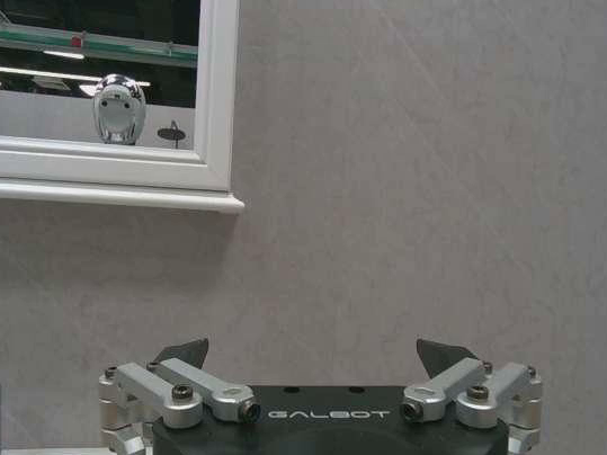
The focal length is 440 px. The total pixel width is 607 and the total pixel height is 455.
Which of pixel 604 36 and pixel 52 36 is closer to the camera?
pixel 52 36

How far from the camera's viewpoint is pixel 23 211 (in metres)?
0.609

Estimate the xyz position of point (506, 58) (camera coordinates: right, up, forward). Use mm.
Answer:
(327, 274, 728)

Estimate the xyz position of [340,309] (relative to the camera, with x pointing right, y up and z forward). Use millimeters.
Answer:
(58, -128, 688)

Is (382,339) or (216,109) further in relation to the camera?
(382,339)

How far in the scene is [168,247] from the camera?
64.3 cm

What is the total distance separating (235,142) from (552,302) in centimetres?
58.9

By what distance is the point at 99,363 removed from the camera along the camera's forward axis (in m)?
0.629

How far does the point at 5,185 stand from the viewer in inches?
19.60

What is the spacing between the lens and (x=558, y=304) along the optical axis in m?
0.754

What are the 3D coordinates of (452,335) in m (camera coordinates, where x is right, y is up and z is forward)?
(0.243, -0.176, 0.721)

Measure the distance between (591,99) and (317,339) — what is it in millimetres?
610

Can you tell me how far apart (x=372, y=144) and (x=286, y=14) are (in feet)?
0.760

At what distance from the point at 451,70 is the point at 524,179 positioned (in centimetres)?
21.6

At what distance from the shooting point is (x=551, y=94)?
74.4cm

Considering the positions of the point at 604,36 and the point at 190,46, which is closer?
the point at 190,46

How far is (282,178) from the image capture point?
669 millimetres

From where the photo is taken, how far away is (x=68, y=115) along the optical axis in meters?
0.563

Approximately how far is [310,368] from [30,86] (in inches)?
21.71

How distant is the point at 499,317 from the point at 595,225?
0.762 feet

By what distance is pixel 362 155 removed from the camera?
69.0 centimetres
